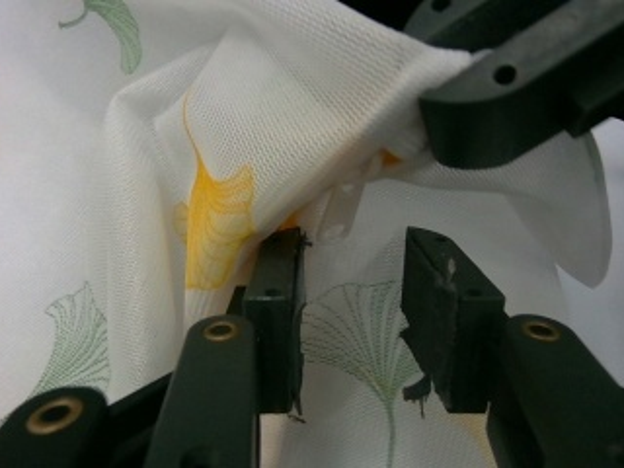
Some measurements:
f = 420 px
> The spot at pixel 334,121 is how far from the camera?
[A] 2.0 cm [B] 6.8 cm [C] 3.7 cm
B
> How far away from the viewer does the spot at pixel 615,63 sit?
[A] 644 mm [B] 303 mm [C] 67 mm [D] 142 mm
C
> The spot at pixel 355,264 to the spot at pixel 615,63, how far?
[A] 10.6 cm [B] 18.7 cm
A
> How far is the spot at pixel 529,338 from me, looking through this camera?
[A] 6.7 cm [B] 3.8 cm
A
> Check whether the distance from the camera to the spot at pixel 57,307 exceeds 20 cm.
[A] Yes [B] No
B
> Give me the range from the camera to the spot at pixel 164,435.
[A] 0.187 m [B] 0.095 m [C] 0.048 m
C
